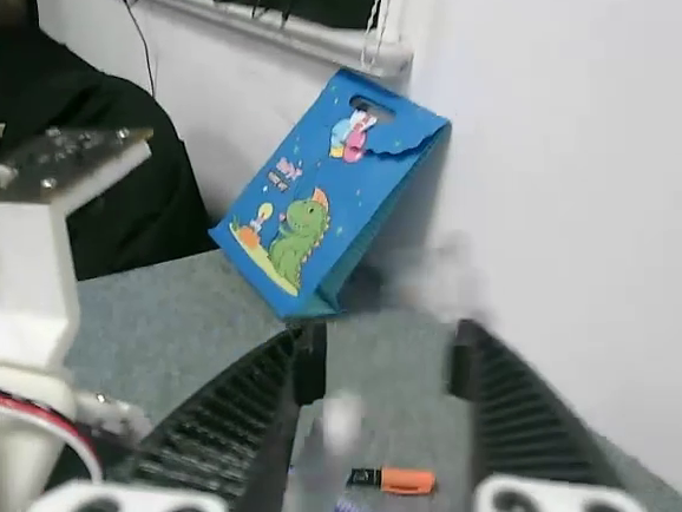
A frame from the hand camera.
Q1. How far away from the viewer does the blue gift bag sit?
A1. 599 millimeters

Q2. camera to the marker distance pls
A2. 403 millimeters

